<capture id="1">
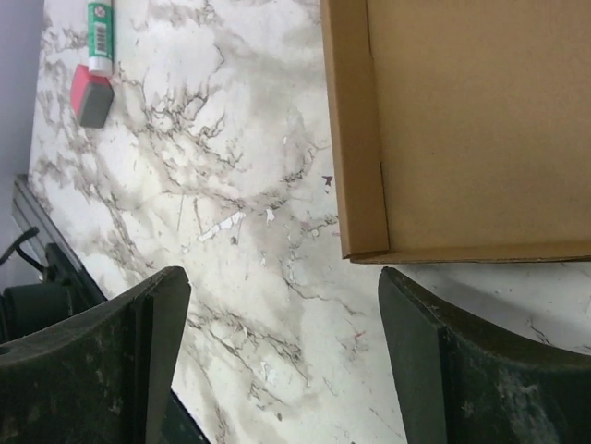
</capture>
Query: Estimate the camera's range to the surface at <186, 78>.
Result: I'd estimate 11.4 in.
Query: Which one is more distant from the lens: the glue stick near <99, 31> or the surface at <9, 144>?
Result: My answer is the surface at <9, 144>.
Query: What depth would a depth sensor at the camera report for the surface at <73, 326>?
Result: 3.5 in or so.
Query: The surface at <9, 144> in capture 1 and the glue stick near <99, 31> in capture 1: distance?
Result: Estimated: 13.4 in.
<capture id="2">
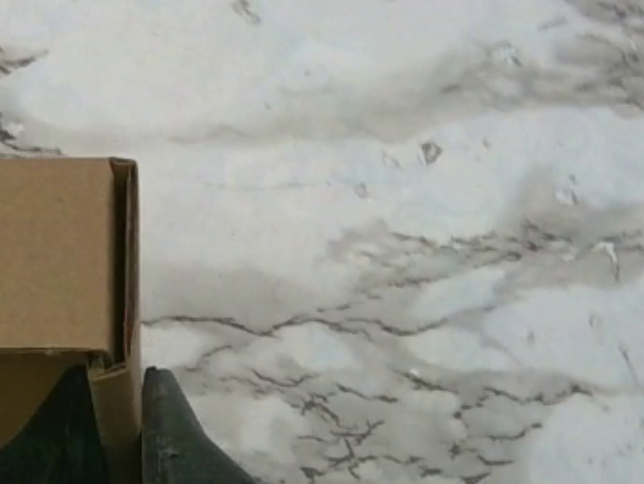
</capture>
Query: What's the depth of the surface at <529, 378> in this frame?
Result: About 9.3 in from the camera.
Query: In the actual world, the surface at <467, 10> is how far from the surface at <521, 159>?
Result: Somewhere around 2.3 in.
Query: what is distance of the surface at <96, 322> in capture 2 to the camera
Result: 3.5 in, roughly.
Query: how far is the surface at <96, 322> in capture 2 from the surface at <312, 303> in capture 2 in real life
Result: Approximately 5.9 in.
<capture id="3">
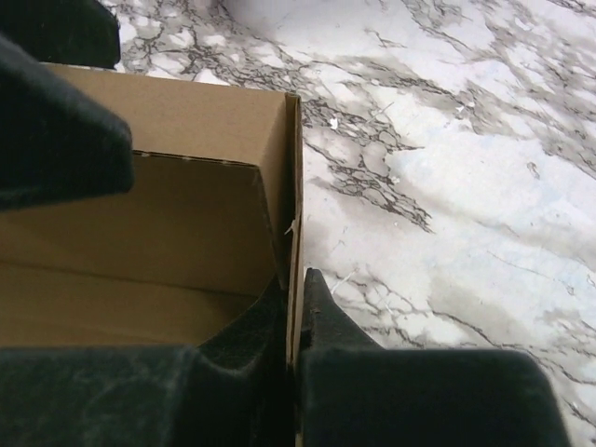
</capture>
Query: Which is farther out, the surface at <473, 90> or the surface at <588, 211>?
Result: That would be the surface at <473, 90>.
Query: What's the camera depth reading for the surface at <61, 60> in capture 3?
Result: Roughly 4.3 in.
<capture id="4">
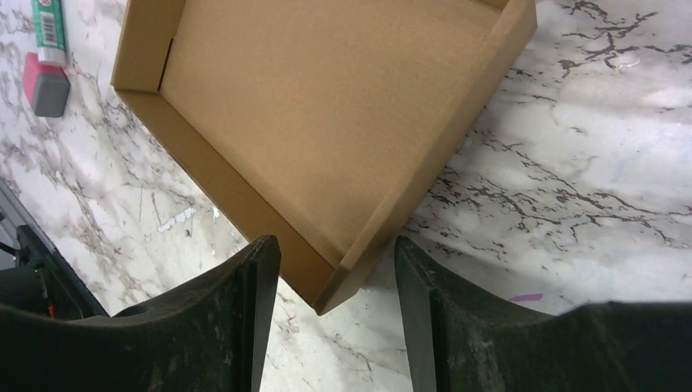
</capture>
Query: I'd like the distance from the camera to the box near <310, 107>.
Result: Its depth is about 6.8 in.
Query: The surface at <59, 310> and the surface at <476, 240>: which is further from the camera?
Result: The surface at <59, 310> is the farther one.
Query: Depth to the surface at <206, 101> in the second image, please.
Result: Somewhere near 10.4 in.
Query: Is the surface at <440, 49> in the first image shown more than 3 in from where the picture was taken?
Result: yes
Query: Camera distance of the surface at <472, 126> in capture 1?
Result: The surface at <472, 126> in capture 1 sits about 6.0 in away.
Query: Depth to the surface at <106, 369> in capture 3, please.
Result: 1.3 in from the camera.
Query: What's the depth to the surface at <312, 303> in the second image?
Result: Close to 9.4 in.
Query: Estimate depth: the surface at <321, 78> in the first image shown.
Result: 8.1 in.
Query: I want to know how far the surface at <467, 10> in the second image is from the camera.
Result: It's 11.4 in away.
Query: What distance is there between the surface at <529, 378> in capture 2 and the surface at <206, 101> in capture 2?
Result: Around 5.0 in, point to point.
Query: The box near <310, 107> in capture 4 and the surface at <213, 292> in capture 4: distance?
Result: ~4.4 in
